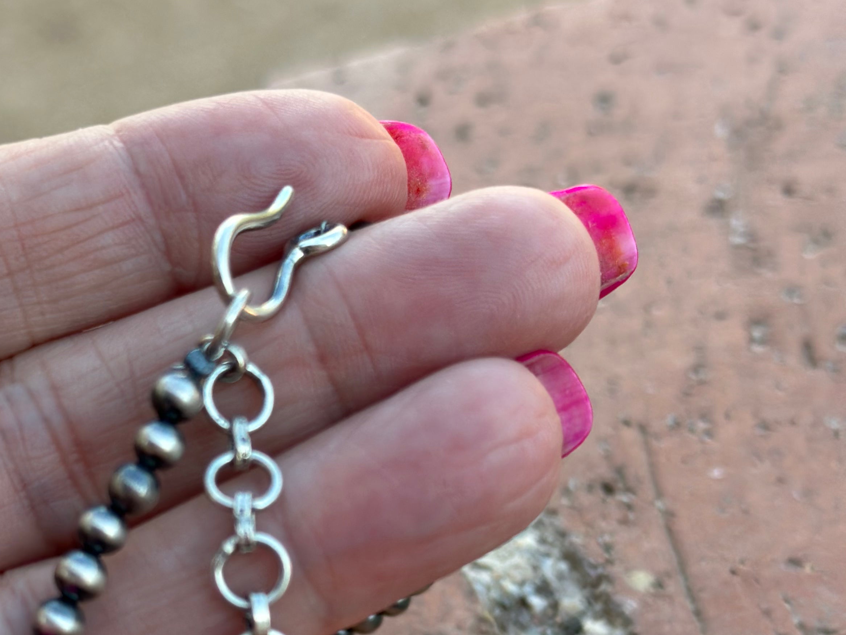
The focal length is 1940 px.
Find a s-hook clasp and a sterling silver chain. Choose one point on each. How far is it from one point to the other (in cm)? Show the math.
S-hook clasp: at (287, 262), depth ≈ 16.0 cm
Sterling silver chain: at (251, 539), depth ≈ 15.3 cm
Gap across the image ≈ 2.3 cm
Depth gap = 16.0 - 15.3 = 0.7 cm
Total distance = √(gap across the image² + depth gap²) = √(2.3² + 0.7²) = 2.4 cm
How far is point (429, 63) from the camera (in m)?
0.218
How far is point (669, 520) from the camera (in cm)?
17.5
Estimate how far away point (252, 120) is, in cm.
16.3
